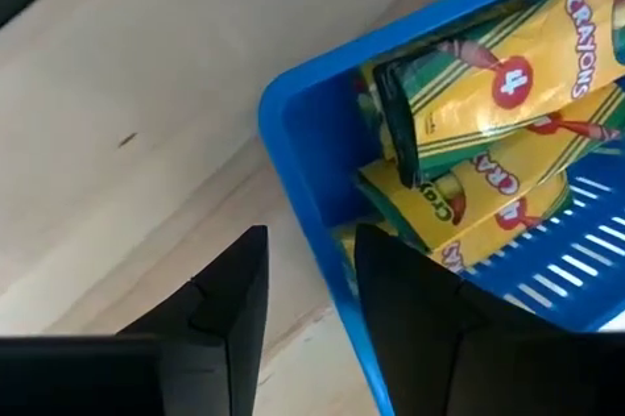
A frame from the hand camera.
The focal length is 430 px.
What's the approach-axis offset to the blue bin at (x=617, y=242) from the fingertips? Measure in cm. 3.9 centimetres
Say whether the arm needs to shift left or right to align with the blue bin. Right
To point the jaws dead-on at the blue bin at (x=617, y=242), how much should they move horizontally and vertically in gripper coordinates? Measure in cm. Right by 11.1 centimetres, then down by 2.0 centimetres
